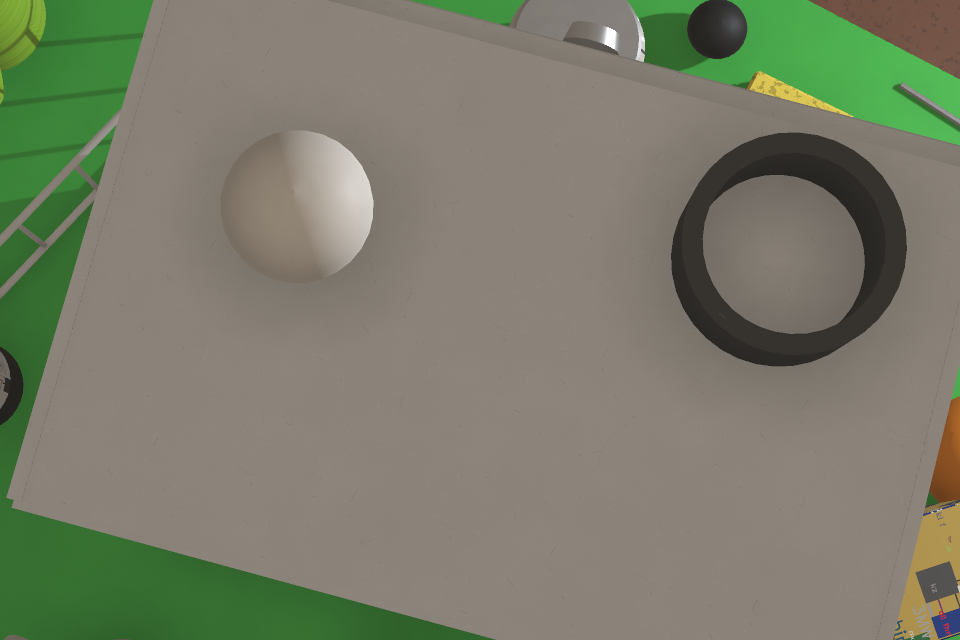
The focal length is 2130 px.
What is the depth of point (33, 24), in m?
1.403
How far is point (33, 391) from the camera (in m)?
1.403
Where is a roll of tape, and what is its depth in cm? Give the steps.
Pixel: (850, 192)
Edges: (686, 312), (887, 184)
Apparent size = √((887 - 686)² + (312 - 184)²) = 238 px
Actual size ≈ 10.0 cm
Distance = focal length · actual size / apparent size = 2130 · 10.0 / 238 = 89.5 cm
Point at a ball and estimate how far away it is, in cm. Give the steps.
Pixel: (297, 206)
Edges: (220, 206), (372, 206)
Apparent size = 372 - 220 = 152 px
Actual size ≈ 6.3 cm
Distance = focal length · actual size / apparent size = 2130 · 6.3 / 152 = 88.3 cm
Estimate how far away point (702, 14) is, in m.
1.399
